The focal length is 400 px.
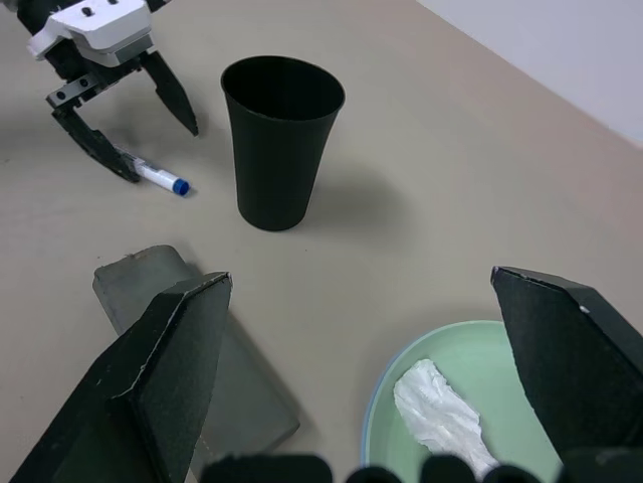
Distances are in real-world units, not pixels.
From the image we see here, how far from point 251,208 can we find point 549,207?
295 mm

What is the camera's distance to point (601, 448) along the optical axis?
0.217 feet

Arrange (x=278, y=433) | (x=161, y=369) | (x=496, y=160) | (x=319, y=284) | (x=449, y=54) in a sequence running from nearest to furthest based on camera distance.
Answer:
(x=161, y=369) < (x=278, y=433) < (x=319, y=284) < (x=496, y=160) < (x=449, y=54)

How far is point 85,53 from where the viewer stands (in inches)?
10.08

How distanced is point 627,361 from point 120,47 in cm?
28.8

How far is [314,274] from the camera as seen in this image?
29.8 cm

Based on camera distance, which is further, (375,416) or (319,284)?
(319,284)

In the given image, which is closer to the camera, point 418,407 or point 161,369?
point 161,369

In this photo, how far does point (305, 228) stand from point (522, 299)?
0.242 metres

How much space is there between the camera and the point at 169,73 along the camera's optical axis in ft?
1.085

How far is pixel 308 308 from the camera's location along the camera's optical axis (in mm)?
278

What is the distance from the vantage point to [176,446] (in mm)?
69

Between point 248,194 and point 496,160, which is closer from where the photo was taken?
point 248,194

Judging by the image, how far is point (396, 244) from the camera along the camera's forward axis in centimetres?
32.9

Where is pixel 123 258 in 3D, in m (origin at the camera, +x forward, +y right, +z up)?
(0.283, -0.139, -0.012)

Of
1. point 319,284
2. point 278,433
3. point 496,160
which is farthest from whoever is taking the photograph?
point 496,160

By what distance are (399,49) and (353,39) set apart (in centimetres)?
6.5

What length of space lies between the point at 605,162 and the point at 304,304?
1.330 ft

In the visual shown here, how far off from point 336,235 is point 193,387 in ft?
0.828

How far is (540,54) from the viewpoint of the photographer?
0.557m

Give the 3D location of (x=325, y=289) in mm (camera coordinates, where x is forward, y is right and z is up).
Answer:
(290, 6, -35)

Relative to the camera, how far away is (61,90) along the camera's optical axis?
288 millimetres

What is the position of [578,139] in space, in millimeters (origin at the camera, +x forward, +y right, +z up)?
(470, 315, 123)
